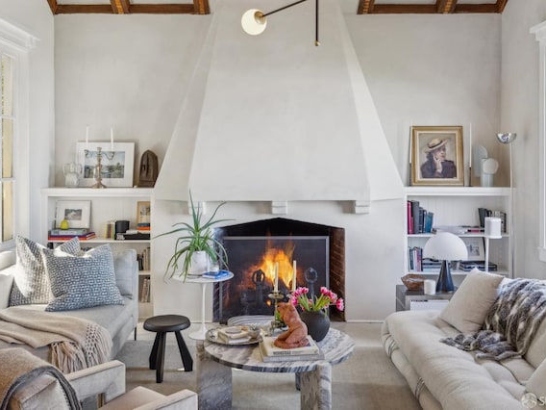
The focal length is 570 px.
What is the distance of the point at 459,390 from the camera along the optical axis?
8.78 feet

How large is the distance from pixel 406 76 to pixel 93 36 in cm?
310

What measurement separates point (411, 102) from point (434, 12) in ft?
2.94

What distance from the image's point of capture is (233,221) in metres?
5.30

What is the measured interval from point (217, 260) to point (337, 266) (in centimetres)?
116

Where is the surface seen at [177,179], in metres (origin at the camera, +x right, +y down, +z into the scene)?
(-0.85, -0.23, 5.08)

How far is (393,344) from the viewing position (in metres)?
3.97

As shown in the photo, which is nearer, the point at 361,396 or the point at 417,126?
the point at 361,396

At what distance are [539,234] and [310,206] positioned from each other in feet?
6.48

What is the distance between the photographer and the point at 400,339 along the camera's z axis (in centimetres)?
368

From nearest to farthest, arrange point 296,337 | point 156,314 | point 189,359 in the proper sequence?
point 296,337, point 189,359, point 156,314

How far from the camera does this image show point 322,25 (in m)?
5.19

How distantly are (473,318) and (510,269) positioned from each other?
2000 mm

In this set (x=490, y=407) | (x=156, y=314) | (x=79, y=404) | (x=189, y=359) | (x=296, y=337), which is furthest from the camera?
(x=156, y=314)

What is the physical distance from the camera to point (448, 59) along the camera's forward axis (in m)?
5.62

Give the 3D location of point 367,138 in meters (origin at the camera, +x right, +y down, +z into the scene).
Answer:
(0.85, -0.60, 5.10)

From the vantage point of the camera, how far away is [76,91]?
18.4ft

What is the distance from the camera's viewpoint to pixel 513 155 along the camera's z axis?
535cm

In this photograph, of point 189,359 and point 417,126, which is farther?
point 417,126

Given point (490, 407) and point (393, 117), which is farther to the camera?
point (393, 117)

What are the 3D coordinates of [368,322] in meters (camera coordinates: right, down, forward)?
(0.89, 1.09, 5.27)

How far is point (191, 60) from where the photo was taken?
5.62 m

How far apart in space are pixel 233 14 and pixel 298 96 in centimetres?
97
